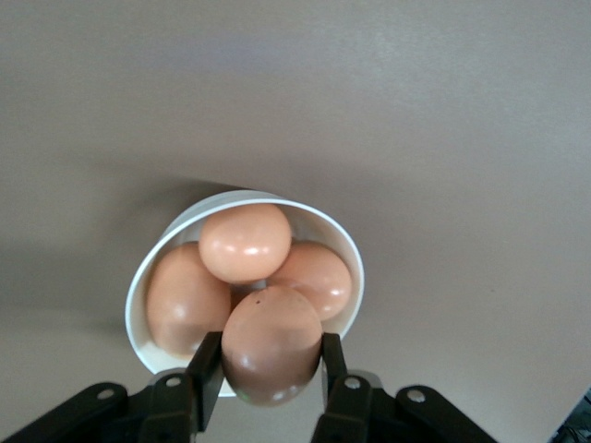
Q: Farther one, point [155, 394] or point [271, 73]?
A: point [271, 73]
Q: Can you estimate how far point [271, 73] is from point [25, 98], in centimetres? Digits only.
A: 10.7
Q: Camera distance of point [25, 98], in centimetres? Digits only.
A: 15.0
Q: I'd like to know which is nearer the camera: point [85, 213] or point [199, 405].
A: point [199, 405]
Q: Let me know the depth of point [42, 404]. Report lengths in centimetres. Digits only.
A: 21.3
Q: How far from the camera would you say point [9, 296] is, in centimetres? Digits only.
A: 18.1
